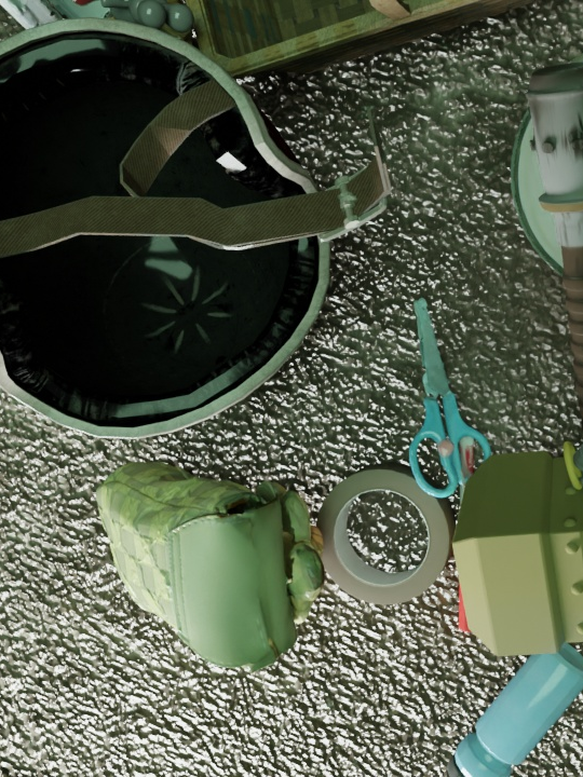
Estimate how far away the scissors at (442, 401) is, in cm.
66.6
